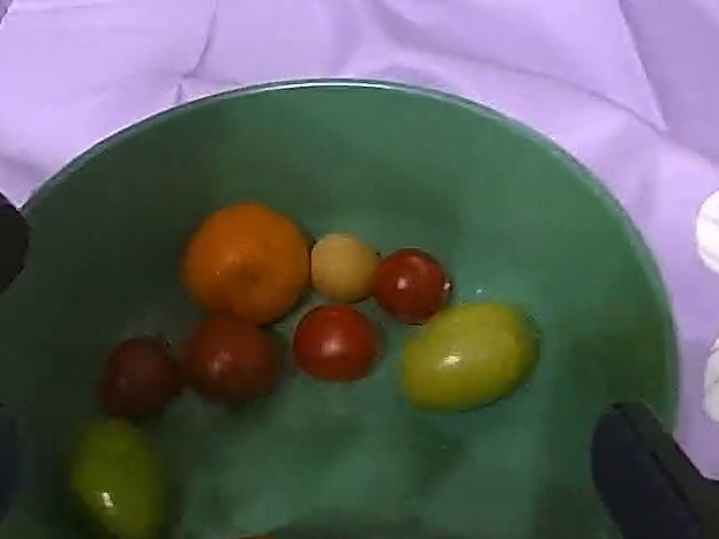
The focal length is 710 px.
Which side of the yellow-green fruit at (x=469, y=356) would I tap, right or left as seen in the image, to move it closer to the dark green fruit at (x=117, y=483)?
Answer:
right
Splitting the image down the middle and listing items per half, on which half's list, right or left, does the dark green fruit at (x=117, y=483) not appear?
Answer:
right
Scanning the photo from top to bottom, which of the dark green fruit at (x=117, y=483) or the yellow-green fruit at (x=469, y=356) would you reach first?
Answer:
the yellow-green fruit
Plotting raw top-origin pixel (x, y) centers on a standard y-up chart, which point sits nearer the chart's bottom, the yellow-green fruit at (x=469, y=356) or the dark green fruit at (x=117, y=483)?
Answer:
the yellow-green fruit
